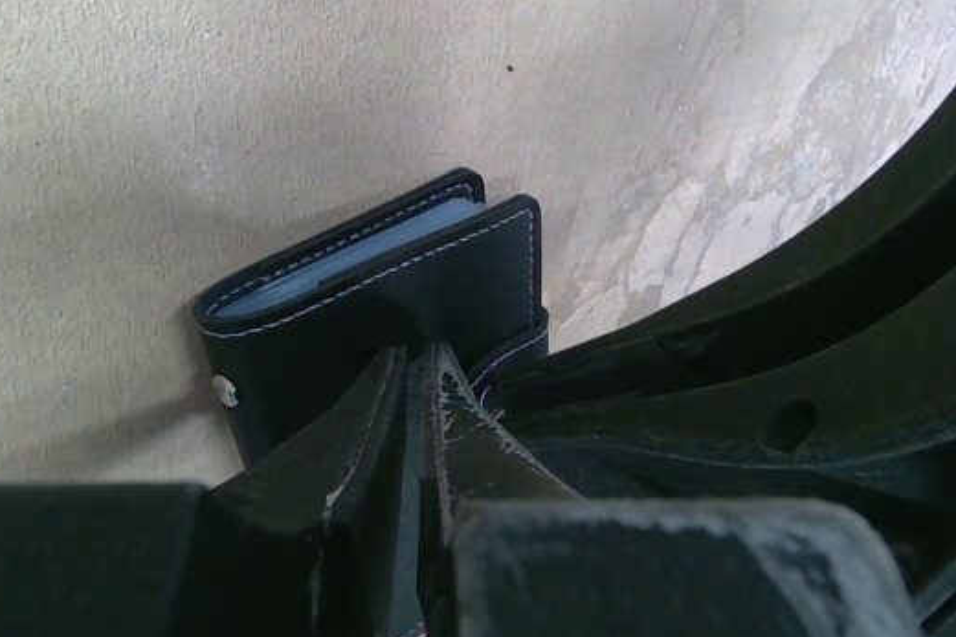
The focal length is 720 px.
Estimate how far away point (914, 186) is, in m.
0.105
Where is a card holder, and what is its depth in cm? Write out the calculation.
Pixel: (430, 268)
Endpoints: (220, 396), (540, 248)
Size in the image = sqrt((540 - 220)^2 + (396 - 248)^2) = 353 px
True size: about 7.8 cm
Distance from the camera = focal length * true size / size in the image = 720 * 7.8 / 353 = 15.9 cm
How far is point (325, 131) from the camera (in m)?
0.140
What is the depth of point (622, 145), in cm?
20.6
